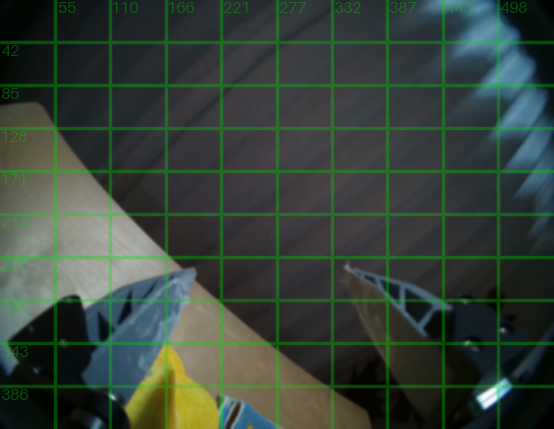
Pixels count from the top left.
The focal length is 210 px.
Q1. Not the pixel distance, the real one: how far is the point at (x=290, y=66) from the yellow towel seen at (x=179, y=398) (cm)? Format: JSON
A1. {"estimate_cm": 94.5}

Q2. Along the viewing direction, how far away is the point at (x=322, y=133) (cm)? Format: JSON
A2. {"estimate_cm": 81.3}

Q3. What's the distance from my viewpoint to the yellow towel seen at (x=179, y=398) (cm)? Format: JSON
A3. {"estimate_cm": 18.8}

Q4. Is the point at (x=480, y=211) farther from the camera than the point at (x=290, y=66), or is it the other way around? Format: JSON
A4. {"estimate": "point at (x=480, y=211)"}

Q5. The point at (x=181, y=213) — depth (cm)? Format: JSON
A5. {"estimate_cm": 92.0}

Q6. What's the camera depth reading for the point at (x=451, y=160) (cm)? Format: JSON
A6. {"estimate_cm": 83.5}

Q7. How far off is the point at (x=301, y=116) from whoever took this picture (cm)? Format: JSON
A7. {"estimate_cm": 79.6}

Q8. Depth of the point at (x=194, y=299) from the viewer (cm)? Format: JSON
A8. {"estimate_cm": 35.5}

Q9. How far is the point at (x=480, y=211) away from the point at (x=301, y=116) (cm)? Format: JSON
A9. {"estimate_cm": 101.6}

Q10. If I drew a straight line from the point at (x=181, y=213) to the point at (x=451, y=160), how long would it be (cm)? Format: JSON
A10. {"estimate_cm": 123.2}

